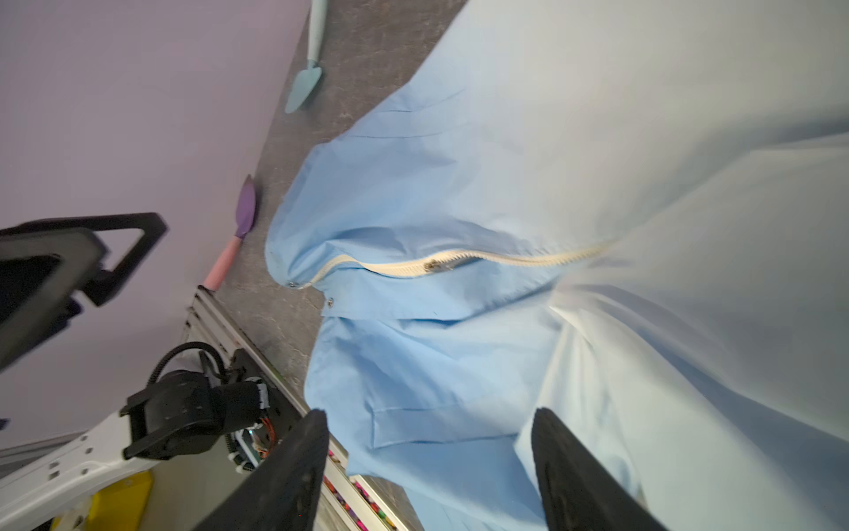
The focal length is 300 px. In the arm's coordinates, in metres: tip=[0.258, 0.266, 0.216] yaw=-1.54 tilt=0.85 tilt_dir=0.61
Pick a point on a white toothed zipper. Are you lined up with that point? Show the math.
White toothed zipper: pixel (443, 260)
Where the gripper would land, going straight down: (540, 363)
Offset right in the image ≈ -0.070 m
Offset up in the image ≈ 0.081 m
Image right, in the arm's axes = (cos(yaw), sin(yaw)) = (cos(-1.54), sin(-1.54)) = (0.031, -1.000)
Image up, in the arm's axes = (-sin(yaw), cos(yaw)) = (1.000, 0.031)
Move = offset right * image right + offset up * image up = -0.070 * (0.031, -1.000) + 0.081 * (1.000, 0.031) = (0.079, 0.073) m
Target = tip + move = (0.258, 0.266) + (0.079, 0.073) = (0.337, 0.339) m
Length of the move = sqrt(0.079^2 + 0.073^2) = 0.108 m
Lined up (within 0.02 m)? 0.108 >= 0.02, so no
